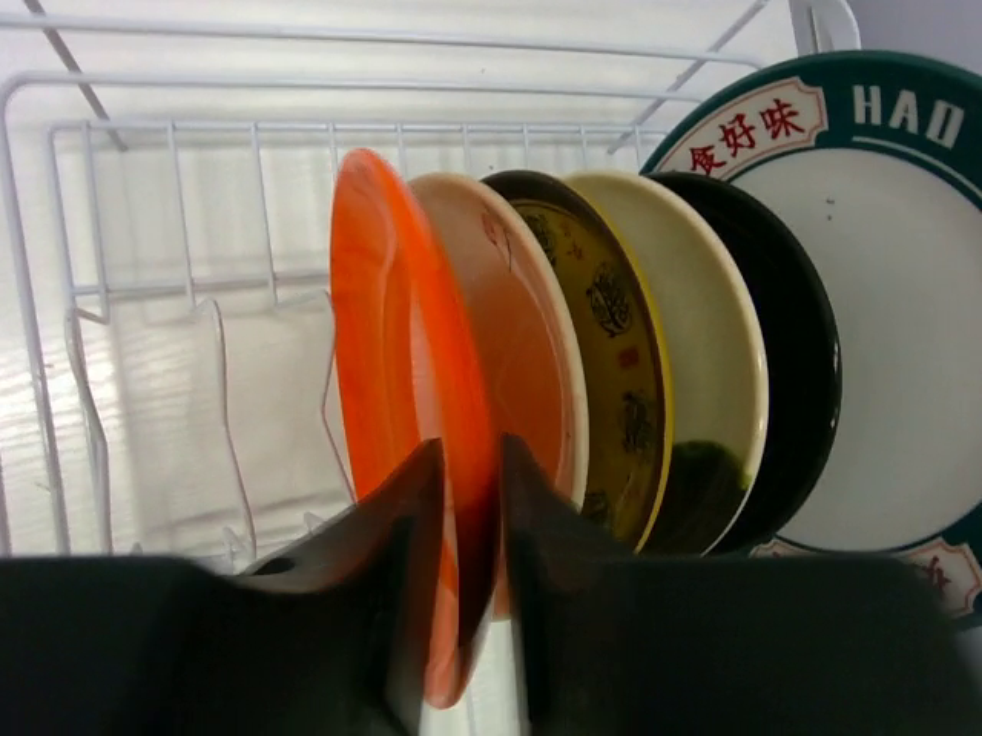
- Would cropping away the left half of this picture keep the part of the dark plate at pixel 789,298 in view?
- yes
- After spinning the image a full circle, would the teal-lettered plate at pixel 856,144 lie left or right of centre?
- right
